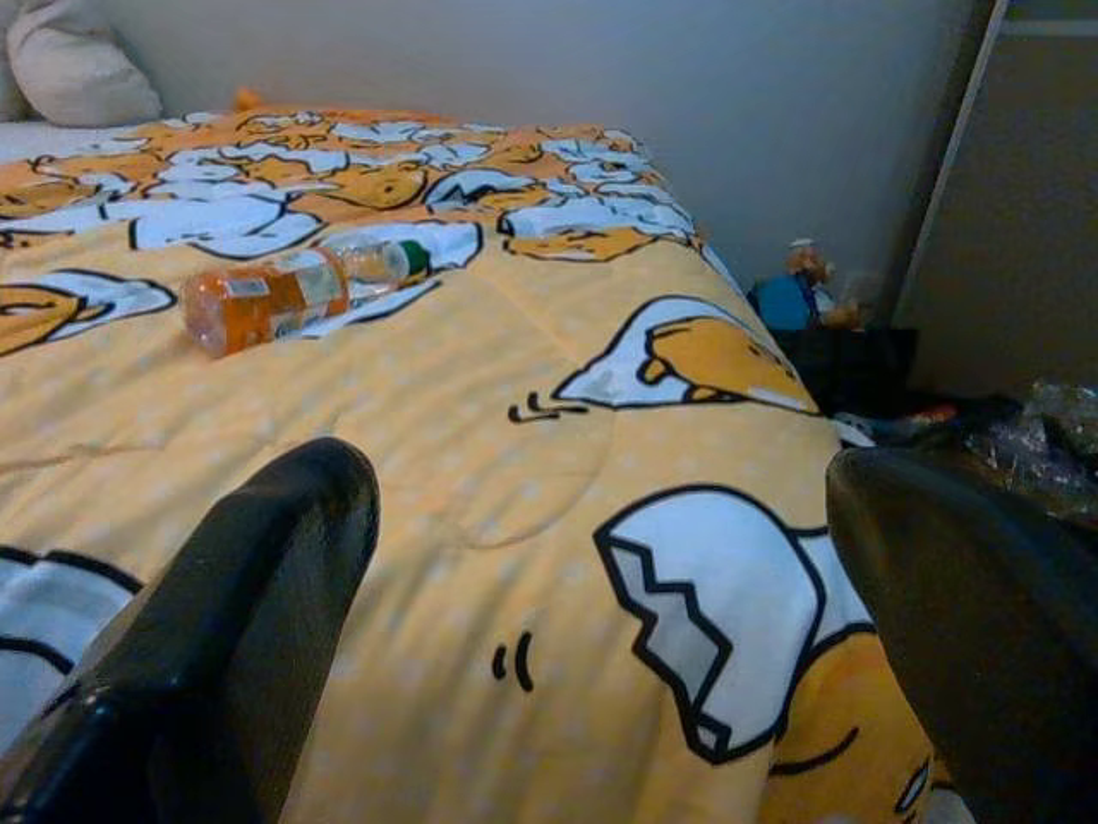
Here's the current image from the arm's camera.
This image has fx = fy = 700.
the bottle camera depth = 0.417 m
grip width for the bottle = 0.046 m
estimated depth of the pillow at column 100, row 78 = 1.195 m
